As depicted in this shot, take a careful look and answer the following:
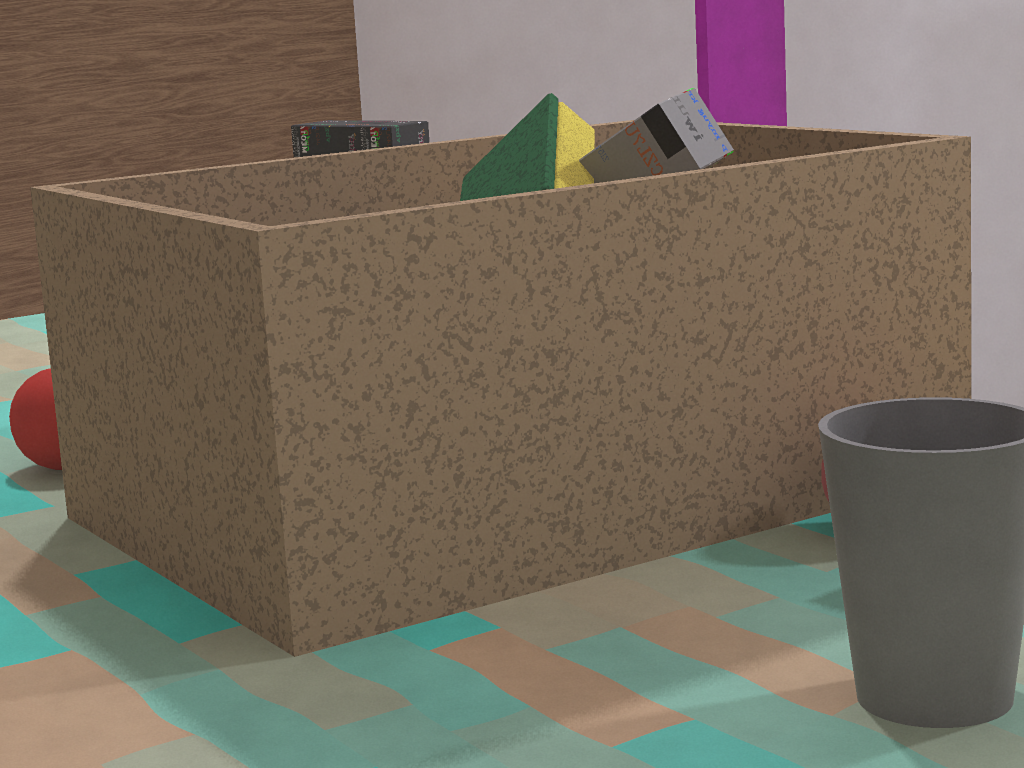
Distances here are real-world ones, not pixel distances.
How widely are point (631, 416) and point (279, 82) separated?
4265mm

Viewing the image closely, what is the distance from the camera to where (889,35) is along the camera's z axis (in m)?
4.21

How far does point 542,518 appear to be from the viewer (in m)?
0.79

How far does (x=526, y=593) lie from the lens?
31.08 inches

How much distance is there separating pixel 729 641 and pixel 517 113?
4240mm

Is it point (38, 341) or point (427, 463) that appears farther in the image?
point (38, 341)

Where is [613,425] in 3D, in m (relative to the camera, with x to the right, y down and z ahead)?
(0.044, 0.018, 0.801)

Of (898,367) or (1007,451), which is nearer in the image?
(1007,451)

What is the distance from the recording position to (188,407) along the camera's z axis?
0.78m

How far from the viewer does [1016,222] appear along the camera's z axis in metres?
4.12

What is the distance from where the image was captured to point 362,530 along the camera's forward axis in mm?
740

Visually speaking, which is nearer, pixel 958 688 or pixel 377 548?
pixel 958 688

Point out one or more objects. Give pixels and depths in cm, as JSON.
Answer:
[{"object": "cup", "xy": [930, 554], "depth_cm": 61.0}]

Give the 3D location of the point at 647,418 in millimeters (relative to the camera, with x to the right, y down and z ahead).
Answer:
(60, 15, 811)

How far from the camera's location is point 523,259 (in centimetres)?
76.2

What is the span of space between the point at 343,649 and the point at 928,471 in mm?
257

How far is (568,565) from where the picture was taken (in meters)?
0.80

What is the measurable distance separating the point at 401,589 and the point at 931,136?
357 millimetres
